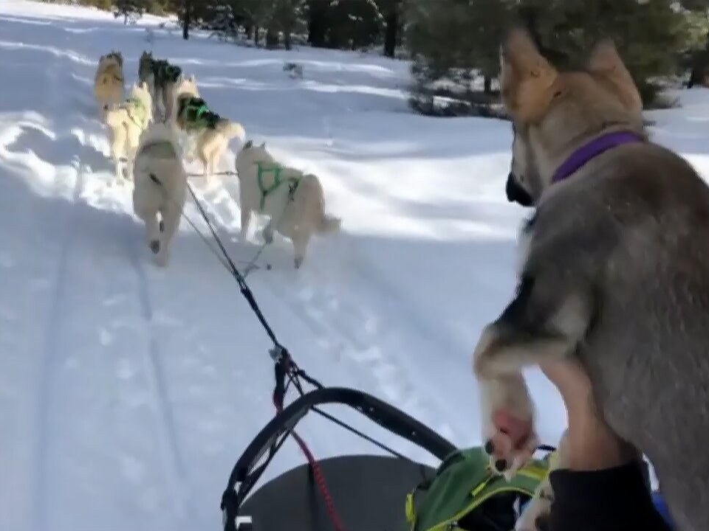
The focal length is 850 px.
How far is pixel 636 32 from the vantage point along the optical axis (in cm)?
1065

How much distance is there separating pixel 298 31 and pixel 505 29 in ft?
69.6

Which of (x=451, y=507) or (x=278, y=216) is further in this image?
(x=278, y=216)

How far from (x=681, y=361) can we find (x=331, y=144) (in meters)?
8.60

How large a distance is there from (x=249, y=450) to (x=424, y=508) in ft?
1.87

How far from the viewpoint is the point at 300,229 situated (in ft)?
17.6

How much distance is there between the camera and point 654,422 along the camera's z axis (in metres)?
1.31

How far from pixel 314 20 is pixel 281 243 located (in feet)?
66.2

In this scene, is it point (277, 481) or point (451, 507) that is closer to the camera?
point (451, 507)

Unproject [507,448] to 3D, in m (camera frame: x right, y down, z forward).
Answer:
(0.32, 0.39, 1.78)

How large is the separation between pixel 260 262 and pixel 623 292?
4362 millimetres

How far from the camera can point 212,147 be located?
7.21 m

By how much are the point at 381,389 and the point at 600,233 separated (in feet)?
8.54

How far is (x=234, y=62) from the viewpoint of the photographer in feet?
59.5

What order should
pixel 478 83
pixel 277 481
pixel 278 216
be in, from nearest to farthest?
pixel 277 481 < pixel 278 216 < pixel 478 83

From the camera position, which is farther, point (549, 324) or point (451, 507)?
point (451, 507)

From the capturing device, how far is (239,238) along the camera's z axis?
239 inches

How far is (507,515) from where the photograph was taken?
6.69 ft

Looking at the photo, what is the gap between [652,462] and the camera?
1.34 m

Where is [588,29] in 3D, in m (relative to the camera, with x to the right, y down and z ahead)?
(2.90, -2.93, 10.48)

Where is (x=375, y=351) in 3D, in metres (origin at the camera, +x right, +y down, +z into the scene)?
(0.11, 0.44, 4.30)

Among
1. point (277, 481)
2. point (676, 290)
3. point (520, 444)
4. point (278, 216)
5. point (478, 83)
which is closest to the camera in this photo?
point (676, 290)

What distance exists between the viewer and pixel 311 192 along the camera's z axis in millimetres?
5316
